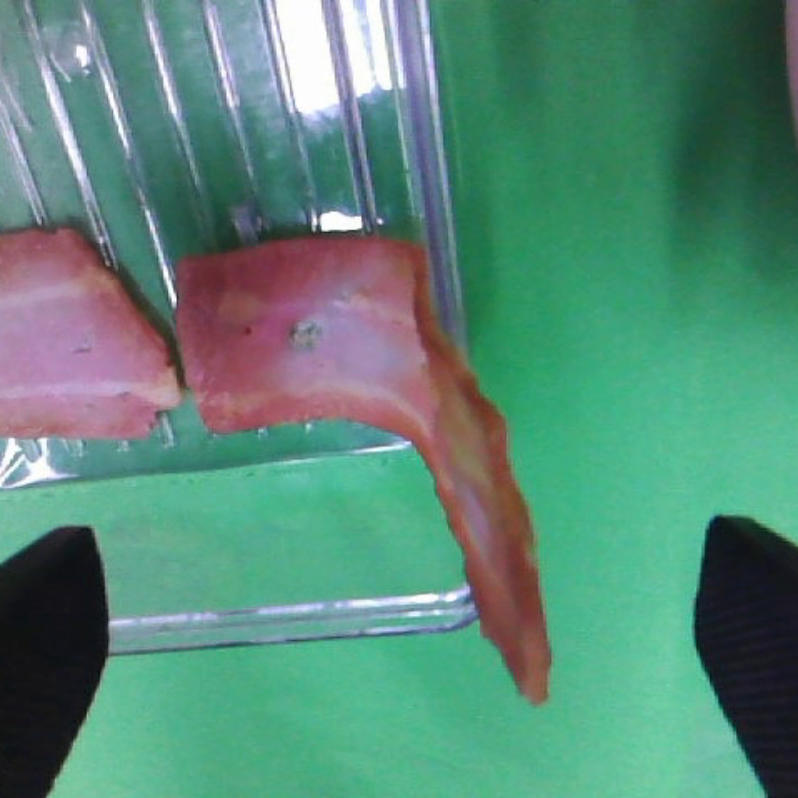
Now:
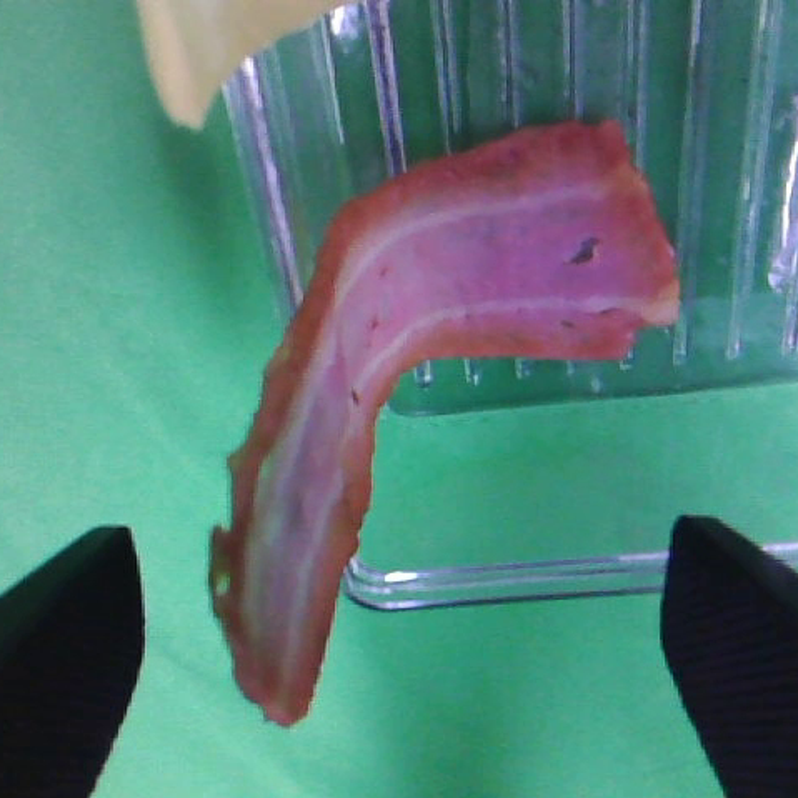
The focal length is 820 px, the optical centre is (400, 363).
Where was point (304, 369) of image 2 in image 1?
out of view
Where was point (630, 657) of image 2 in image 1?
[272, 722]
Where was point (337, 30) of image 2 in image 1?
out of view
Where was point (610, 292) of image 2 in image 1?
[117, 378]
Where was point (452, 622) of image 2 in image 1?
hidden
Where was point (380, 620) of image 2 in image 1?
hidden
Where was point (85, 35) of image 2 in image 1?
out of view
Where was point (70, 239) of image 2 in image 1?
out of view
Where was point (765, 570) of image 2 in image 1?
on the gripper
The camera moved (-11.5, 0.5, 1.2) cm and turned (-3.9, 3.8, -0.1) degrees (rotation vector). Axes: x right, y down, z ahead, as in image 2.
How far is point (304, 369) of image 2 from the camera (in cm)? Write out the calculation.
Same point in image 1: out of view, so can't triangulate
Estimated depth: about 11.1 cm
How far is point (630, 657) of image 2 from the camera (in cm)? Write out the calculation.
Same point in image 1: (272, 722)
Lens distortion: small
With the camera's turn undone = (272, 722) rotated by (3.9, -3.8, 0.1) degrees = (219, 661)
Shift in x = 219 - 630 = -411 px
Pixels from centre = 219 - 400 = -181 px
Depth = (focal length * move right - pixels from centre * move ahead) / shift = (820 * (-11.5) - (-181) * 1.2) / (-411) = (-9430 - (-217.2)) / (-411) = -9212.8 / (-411) = 22.4 cm
